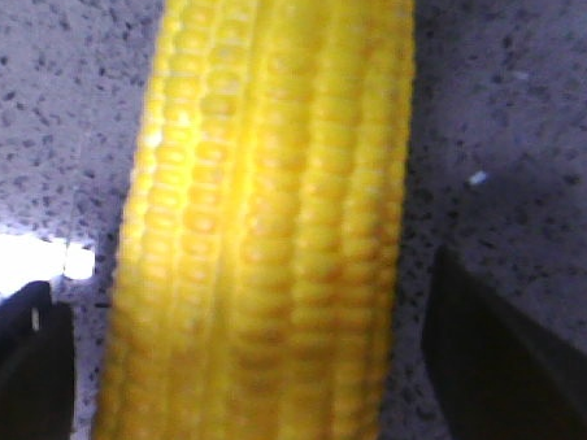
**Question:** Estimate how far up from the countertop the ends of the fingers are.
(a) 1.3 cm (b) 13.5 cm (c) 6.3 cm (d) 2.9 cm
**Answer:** (d) 2.9 cm

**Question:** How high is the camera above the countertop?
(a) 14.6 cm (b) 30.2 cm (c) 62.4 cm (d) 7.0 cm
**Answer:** (a) 14.6 cm

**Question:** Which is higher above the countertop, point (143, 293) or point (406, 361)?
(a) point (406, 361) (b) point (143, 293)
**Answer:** (b) point (143, 293)

